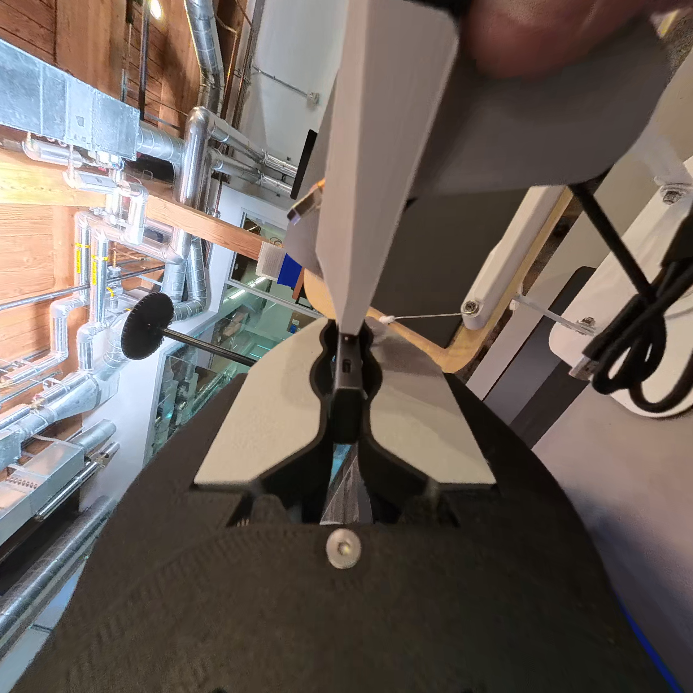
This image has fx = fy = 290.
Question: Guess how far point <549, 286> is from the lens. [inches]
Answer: 16.0 in

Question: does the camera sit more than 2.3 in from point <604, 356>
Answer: Yep

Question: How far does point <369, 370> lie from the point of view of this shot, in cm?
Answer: 10.1 cm

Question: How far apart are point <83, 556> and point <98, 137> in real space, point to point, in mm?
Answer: 4951 mm

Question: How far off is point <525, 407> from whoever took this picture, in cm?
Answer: 36.8 cm

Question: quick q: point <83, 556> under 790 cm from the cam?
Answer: Yep

